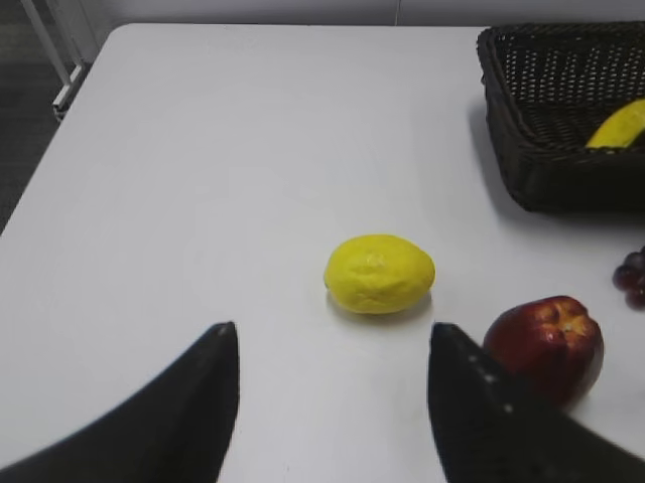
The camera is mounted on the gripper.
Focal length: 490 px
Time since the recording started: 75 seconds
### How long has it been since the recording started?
It has been 75 seconds since the recording started.

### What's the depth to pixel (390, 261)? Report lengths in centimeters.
35.4 centimetres

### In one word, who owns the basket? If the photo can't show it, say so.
Unknown

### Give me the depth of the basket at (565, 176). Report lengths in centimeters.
40.8 centimetres

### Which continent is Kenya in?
Africa

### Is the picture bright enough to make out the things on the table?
Yes, the lighting is bright enough to see them clearly.

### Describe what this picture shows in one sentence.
A gripper's two dark fingers reach over a white table with a yellow lemon-like fruit, a dark red apple-like fruit, some small dark round fruit and a black basket holding something yellow.

